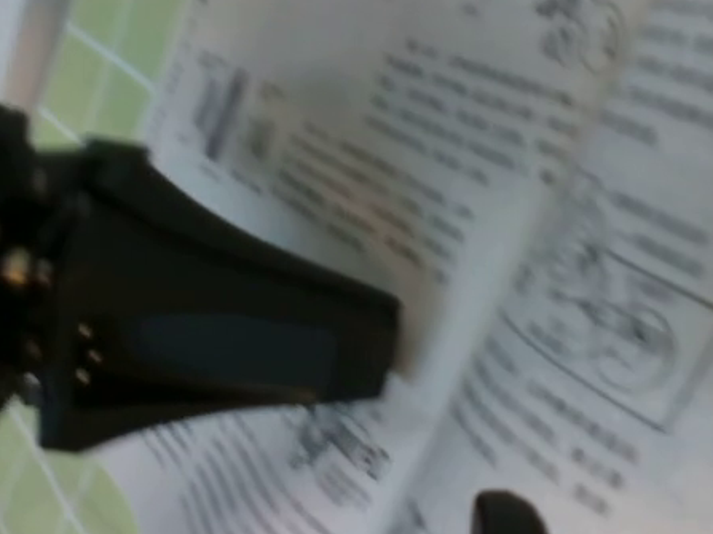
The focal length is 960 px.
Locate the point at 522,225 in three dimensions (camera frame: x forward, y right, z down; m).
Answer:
(0.210, 0.035, -0.009)

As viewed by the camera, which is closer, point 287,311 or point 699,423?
point 699,423

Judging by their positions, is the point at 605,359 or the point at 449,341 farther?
the point at 449,341

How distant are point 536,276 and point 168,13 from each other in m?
0.253

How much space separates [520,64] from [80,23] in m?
0.303

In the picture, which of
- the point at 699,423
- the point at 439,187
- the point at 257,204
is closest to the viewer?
the point at 699,423

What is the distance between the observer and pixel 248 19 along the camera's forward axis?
1.030 feet

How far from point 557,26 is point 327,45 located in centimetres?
8.1

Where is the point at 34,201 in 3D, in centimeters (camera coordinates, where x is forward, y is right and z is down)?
(19.4, -6.5, -1.3)

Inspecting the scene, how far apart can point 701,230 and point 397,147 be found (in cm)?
8.7

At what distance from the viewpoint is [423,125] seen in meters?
0.230

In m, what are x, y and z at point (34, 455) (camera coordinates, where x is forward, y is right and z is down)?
(0.401, -0.136, 0.079)

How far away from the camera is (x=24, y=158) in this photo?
0.206m

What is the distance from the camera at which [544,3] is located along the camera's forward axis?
8.28 inches

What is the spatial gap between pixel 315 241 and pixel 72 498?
17.9cm

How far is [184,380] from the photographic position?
210mm

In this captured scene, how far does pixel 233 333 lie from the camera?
20.7 cm

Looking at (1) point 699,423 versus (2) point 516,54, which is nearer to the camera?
(1) point 699,423

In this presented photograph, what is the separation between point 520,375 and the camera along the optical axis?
18.9cm

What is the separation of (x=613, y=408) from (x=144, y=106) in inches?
10.96

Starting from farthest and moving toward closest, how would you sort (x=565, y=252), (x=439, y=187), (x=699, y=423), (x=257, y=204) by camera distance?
(x=257, y=204)
(x=439, y=187)
(x=565, y=252)
(x=699, y=423)

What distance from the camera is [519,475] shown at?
184 millimetres

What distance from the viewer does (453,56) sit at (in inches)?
8.92
